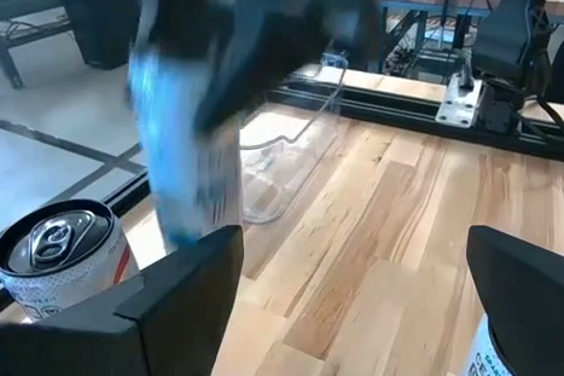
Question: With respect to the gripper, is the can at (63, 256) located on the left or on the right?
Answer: Left.

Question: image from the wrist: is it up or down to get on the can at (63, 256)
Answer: Down.

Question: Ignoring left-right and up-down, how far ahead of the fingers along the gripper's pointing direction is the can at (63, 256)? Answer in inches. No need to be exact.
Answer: 3 in.

